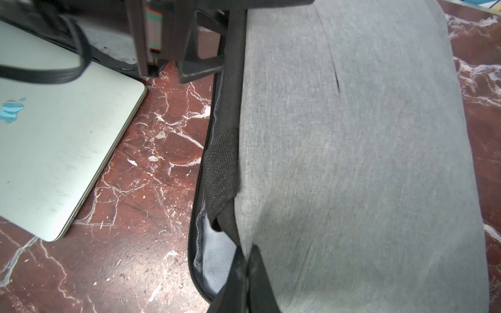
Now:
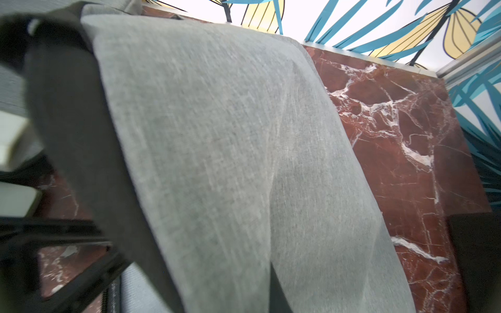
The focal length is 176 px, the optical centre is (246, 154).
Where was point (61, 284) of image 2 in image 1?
[154, 156]
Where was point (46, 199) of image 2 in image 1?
[148, 96]
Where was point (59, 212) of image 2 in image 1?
[156, 107]
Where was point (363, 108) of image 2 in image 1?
[463, 68]
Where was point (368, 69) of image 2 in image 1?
[484, 23]
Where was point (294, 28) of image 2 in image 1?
out of view
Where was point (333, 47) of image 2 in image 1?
out of view
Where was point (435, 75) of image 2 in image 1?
out of view
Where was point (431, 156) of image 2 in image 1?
out of view
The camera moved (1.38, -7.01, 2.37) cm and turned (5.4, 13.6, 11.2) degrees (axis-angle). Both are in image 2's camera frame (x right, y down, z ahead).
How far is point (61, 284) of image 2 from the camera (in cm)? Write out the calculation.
Match in image 1: (154, 156)
Lens distortion: small, but non-square pixels can throw off triangulation
Estimated depth ≈ 17.7 cm
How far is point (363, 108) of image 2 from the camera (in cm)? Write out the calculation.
Match in image 1: (463, 68)
Lens distortion: small, but non-square pixels can throw off triangulation
Estimated depth ≈ 32.9 cm
